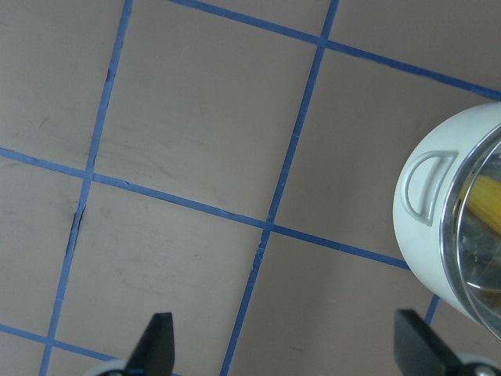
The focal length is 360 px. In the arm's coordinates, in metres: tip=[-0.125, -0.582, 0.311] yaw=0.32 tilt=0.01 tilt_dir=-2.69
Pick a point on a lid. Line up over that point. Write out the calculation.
Lid: at (470, 230)
Spot straight below the gripper: (265, 208)
Offset right in the picture ≈ 0.239 m
Offset up in the picture ≈ -0.020 m
Picture right, in the arm's axes = (cos(yaw), sin(yaw)) = (cos(0.32), sin(0.32)) = (0.949, 0.315)
Picture up, in the arm's axes = (-sin(yaw), cos(yaw)) = (-0.315, 0.949)
Move = offset right · picture right + offset up · picture up = 0.239 · (0.949, 0.315) + (-0.020) · (-0.315, 0.949) = (0.233, 0.056) m
New position = tip + move = (-0.125, -0.582) + (0.233, 0.056) = (0.108, -0.526) m
Length of the move = √(0.233² + 0.056²) = 0.240 m
Lined up before moving (within 0.02 m)? 0.240 ≥ 0.02, so no
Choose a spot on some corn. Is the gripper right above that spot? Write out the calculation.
Corn: at (484, 201)
Spot straight below the gripper: (265, 208)
Offset right in the picture ≈ 0.244 m
Offset up in the picture ≈ 0.015 m
Picture right, in the arm's axes = (cos(yaw), sin(yaw)) = (cos(0.32), sin(0.32)) = (0.949, 0.315)
Picture up, in the arm's axes = (-sin(yaw), cos(yaw)) = (-0.315, 0.949)
Move = offset right · picture right + offset up · picture up = 0.244 · (0.949, 0.315) + 0.015 · (-0.315, 0.949) = (0.227, 0.091) m
New position = tip + move = (-0.125, -0.582) + (0.227, 0.091) = (0.102, -0.491) m
Length of the move = √(0.227² + 0.091²) = 0.245 m
Lined up (within 0.02 m)? 0.245 ≥ 0.02, so no
